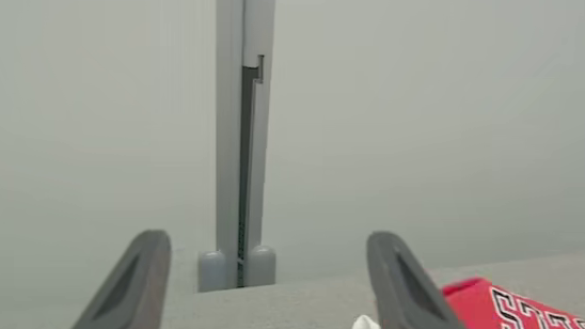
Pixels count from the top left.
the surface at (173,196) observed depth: 659 mm
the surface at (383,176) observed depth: 727 mm
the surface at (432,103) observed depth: 707 mm
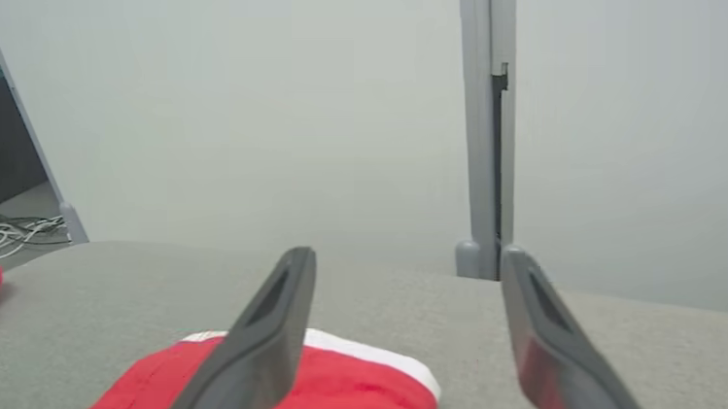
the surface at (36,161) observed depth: 2185 mm
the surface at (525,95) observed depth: 580 mm
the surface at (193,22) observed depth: 774 mm
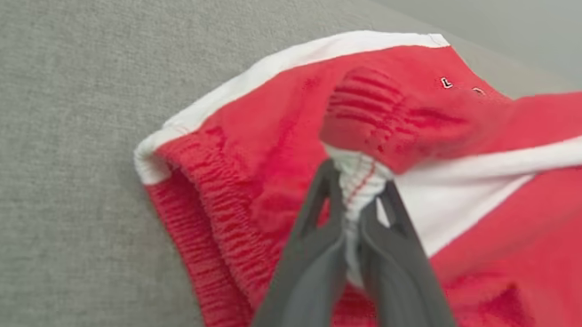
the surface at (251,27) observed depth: 250 mm
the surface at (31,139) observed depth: 162 mm
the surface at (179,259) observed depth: 159 mm
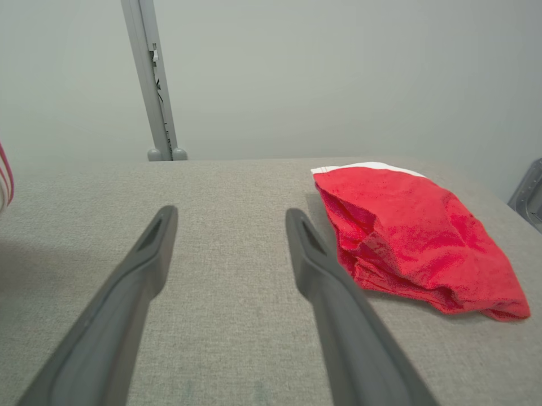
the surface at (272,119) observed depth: 686 mm
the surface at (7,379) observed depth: 165 mm
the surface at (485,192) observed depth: 391 mm
